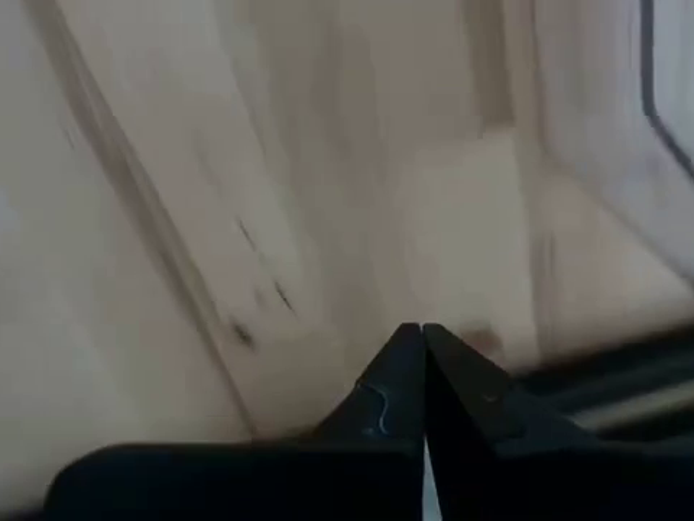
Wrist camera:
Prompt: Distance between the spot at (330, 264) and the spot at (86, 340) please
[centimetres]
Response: ~10.4 centimeters

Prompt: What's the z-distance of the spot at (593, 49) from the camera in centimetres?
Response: ~16.3 centimeters

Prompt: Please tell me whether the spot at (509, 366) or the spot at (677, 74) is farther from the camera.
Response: The spot at (509, 366)

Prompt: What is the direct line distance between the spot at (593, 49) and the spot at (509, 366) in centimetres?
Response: ~13.7 centimeters

